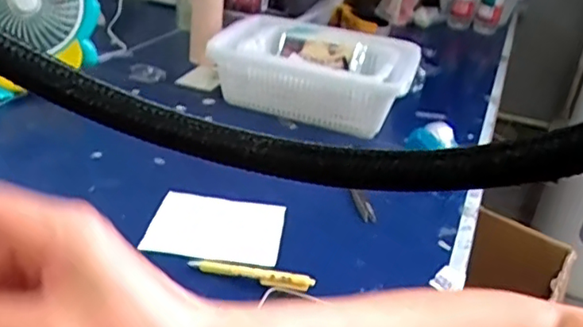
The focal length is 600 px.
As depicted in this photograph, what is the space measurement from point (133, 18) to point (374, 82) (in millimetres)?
1068

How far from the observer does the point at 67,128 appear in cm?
99.2

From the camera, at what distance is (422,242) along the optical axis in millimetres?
759

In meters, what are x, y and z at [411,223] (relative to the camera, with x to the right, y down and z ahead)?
(0.157, 0.079, 0.789)

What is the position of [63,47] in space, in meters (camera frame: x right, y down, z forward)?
(-0.398, -0.203, 1.048)

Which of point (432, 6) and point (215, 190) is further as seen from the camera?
point (432, 6)

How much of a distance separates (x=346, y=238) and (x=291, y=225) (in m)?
0.072

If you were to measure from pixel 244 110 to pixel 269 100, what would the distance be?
5.1cm

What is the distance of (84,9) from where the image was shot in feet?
3.433

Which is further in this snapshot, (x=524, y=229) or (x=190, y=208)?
(x=524, y=229)

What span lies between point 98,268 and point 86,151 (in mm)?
711

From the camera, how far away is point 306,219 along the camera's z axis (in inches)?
29.99

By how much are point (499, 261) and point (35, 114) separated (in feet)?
2.981

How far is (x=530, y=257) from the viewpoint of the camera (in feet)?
3.829

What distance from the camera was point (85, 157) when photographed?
892mm

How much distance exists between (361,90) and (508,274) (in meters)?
0.520

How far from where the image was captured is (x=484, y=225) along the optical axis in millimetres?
1151

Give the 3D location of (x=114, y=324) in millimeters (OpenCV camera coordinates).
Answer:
(-70, 64, 239)

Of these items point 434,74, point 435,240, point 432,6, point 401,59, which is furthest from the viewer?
point 432,6

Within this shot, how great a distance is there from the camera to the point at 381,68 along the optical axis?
1.156 meters

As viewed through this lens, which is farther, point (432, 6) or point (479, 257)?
point (432, 6)

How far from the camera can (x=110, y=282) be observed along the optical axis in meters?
0.242

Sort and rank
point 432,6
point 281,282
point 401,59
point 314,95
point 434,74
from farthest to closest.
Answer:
1. point 432,6
2. point 434,74
3. point 401,59
4. point 314,95
5. point 281,282
